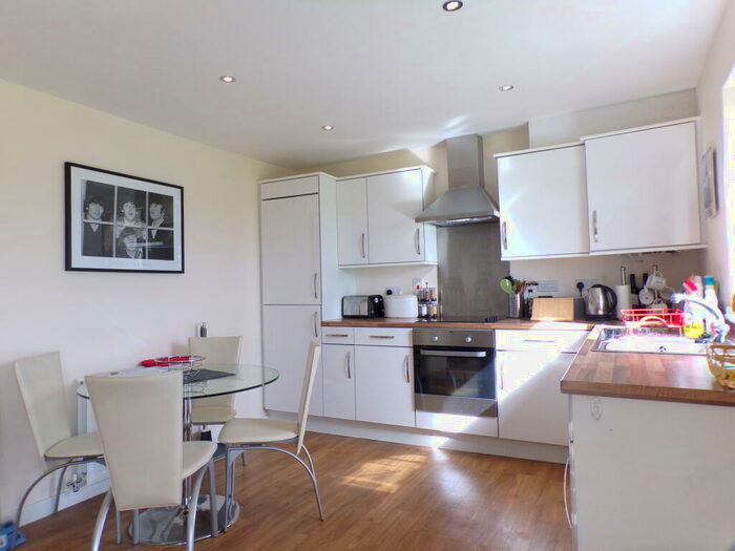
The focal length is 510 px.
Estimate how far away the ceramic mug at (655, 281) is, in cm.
337.7
